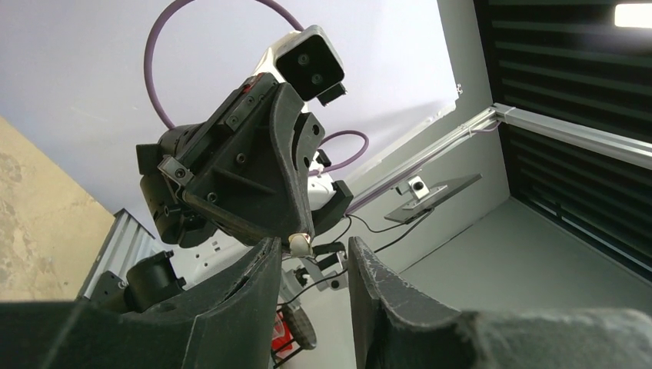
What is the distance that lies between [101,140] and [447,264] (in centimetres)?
310.5

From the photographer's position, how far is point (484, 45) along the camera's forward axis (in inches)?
102.40

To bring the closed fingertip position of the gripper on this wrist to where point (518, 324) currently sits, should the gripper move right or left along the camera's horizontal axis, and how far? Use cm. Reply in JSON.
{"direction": "right", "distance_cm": 2.6}

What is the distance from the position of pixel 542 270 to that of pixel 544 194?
68.2 centimetres

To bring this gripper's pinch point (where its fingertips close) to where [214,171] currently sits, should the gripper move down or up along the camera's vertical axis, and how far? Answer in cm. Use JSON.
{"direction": "up", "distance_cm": 3.5}

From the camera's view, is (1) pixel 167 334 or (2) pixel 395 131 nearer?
(1) pixel 167 334

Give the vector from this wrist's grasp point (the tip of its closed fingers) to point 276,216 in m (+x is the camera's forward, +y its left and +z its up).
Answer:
(0.017, 0.019, 0.011)

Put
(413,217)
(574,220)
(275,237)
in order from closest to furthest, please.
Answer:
1. (275,237)
2. (413,217)
3. (574,220)

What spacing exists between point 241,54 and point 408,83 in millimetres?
446

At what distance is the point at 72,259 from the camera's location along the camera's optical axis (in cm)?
52.9

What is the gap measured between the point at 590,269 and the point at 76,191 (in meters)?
3.36

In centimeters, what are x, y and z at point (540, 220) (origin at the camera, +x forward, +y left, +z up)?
(312.3, -200.1, -31.1)

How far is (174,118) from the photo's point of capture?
2.218 feet

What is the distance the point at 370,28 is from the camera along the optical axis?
767mm

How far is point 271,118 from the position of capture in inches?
8.00

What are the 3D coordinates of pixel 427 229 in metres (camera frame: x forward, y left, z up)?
(3.234, -0.942, -0.409)

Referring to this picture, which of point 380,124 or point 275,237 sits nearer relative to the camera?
point 275,237

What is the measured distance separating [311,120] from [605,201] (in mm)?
3136

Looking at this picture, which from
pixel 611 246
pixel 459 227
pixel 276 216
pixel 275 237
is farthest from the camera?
pixel 459 227

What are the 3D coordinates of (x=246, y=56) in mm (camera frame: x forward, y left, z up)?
(673, 173, 268)

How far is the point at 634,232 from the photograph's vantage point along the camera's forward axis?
96.23 inches

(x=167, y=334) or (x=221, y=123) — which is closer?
(x=167, y=334)

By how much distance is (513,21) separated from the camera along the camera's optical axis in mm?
2283

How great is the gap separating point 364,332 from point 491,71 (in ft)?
9.96

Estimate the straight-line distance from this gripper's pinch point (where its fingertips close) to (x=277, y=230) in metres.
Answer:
0.02

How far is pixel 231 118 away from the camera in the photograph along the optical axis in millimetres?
205

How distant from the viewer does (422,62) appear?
0.87 metres
